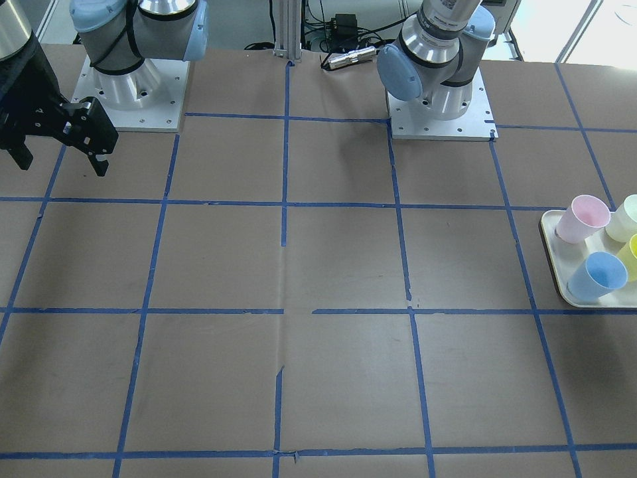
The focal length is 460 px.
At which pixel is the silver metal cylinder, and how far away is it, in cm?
(360, 54), 118.3 cm
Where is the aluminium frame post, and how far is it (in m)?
(288, 45), 1.160 m
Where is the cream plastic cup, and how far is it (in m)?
(626, 222), 0.908 m
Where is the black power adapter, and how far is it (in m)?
(346, 22), 2.284 m
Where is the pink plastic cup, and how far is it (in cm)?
(587, 214), 93.7 cm
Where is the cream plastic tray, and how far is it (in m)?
(566, 257), 0.936 m
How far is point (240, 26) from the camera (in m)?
2.290
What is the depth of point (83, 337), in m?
0.809
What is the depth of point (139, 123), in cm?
104.7
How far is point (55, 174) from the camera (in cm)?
98.4
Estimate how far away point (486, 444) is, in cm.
75.6
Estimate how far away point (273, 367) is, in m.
0.801
